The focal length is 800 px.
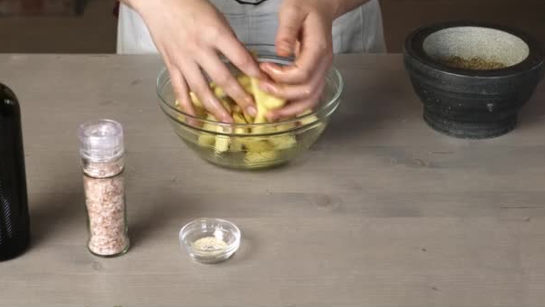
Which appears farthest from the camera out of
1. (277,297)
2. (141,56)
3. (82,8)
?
(82,8)

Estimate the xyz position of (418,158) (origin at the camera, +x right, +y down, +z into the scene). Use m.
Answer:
(0.21, 0.01, 1.14)

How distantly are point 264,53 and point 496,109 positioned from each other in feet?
1.23

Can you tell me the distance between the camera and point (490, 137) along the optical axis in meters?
1.20

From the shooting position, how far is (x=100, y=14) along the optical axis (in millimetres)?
3458

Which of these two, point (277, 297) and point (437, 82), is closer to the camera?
point (277, 297)

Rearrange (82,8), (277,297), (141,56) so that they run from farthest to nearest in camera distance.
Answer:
(82,8) → (141,56) → (277,297)

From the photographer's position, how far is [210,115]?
108 centimetres

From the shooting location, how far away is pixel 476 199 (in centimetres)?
105

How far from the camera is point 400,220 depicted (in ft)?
3.29

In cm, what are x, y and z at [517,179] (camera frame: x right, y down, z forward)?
(34, 4, 109)

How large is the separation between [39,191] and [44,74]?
0.37m

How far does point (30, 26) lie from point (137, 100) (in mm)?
2264

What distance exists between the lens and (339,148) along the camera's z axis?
3.83 ft

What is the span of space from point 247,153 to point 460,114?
13.1 inches

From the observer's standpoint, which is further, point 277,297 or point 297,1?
point 297,1

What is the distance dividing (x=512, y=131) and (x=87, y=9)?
104 inches

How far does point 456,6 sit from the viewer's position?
3.55 m

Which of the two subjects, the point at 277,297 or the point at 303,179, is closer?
the point at 277,297

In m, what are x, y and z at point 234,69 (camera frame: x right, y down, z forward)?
(-0.06, -0.13, 1.24)

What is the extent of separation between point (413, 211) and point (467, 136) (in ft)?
0.77

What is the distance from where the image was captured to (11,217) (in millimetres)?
891

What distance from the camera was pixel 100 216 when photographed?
35.6 inches
